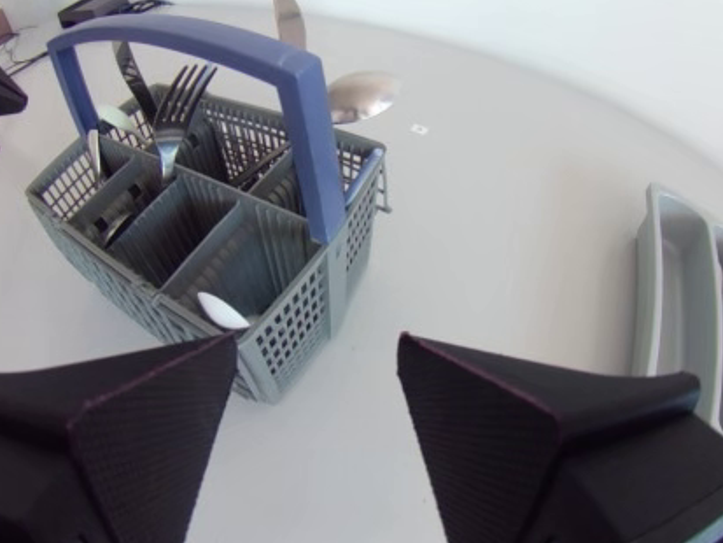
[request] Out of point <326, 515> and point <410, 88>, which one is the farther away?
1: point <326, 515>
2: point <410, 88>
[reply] 2
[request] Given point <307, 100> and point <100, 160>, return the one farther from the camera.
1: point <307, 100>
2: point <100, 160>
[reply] 2
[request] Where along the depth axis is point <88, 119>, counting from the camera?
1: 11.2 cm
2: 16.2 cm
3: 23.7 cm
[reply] 3
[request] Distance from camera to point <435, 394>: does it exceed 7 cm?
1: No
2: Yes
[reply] 2
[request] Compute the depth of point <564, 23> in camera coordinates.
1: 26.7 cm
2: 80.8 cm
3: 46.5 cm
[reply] 3
